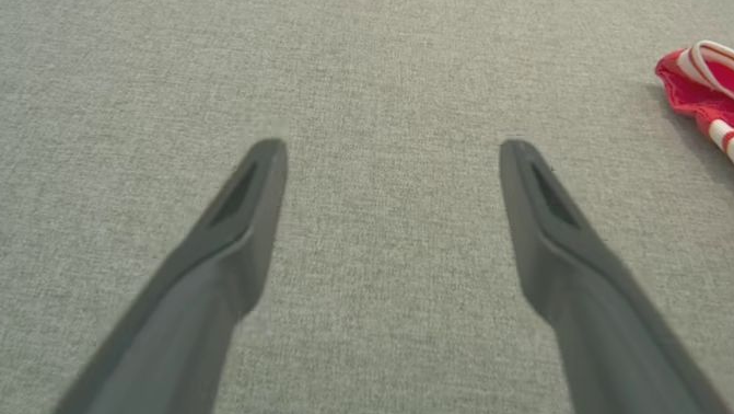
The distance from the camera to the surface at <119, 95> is twenty-two centimetres.
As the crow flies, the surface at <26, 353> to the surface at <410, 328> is eleven centimetres.
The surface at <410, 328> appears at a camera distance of eighteen centimetres.
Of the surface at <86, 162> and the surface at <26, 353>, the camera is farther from the surface at <86, 162>.
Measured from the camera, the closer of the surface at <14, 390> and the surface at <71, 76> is the surface at <14, 390>.
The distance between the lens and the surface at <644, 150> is twenty-three centimetres.
